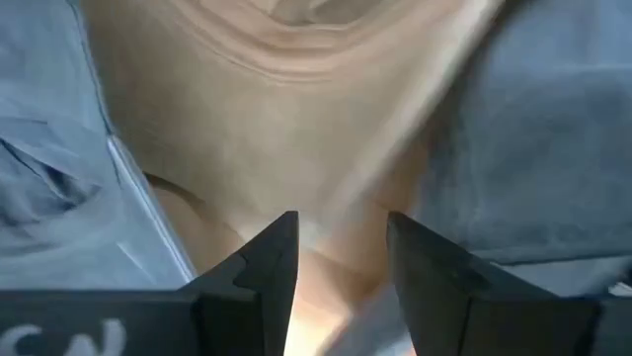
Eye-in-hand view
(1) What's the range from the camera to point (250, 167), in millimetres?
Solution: 167mm
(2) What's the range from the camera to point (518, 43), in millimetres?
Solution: 105mm
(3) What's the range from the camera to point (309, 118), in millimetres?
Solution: 151mm
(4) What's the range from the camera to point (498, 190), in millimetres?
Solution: 118mm
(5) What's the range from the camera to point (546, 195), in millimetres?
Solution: 113mm
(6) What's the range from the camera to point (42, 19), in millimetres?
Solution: 139mm
